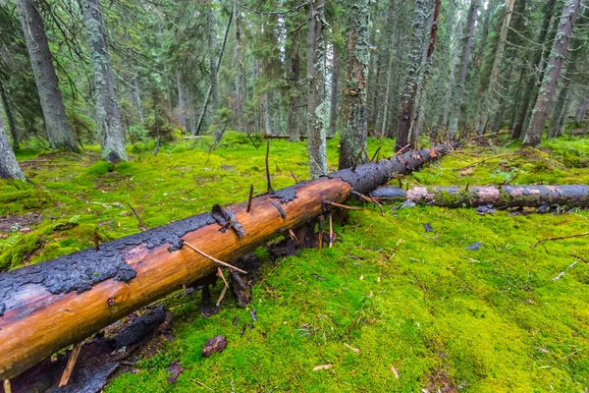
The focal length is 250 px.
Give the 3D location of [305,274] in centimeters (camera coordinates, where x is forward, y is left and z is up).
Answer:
(251, -11, -78)

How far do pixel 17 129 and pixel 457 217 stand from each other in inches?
669

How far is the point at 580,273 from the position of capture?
2527 millimetres

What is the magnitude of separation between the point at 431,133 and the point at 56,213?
46.0 feet

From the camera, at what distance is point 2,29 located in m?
8.09

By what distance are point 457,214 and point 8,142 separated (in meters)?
7.87

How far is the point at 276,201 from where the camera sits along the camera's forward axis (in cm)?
254

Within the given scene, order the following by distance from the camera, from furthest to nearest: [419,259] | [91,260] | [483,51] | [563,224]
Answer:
1. [483,51]
2. [563,224]
3. [419,259]
4. [91,260]

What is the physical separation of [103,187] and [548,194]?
8412 mm

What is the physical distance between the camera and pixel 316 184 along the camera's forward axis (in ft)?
10.3

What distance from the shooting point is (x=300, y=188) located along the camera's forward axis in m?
2.95

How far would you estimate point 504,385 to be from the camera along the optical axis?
157 centimetres

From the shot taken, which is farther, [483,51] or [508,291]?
[483,51]

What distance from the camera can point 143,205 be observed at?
4465 millimetres

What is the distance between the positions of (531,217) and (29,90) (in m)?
15.3

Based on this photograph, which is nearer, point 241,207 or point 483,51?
point 241,207

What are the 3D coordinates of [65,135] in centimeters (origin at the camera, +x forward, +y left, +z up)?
(867, 789, 211)

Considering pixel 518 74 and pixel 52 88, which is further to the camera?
pixel 518 74

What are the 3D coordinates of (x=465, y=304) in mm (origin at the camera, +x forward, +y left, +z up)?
(2223, -1512, -949)

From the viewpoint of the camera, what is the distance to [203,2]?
32.0 ft

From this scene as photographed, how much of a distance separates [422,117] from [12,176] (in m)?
12.4

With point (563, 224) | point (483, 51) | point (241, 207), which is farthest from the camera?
point (483, 51)

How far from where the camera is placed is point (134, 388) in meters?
1.49
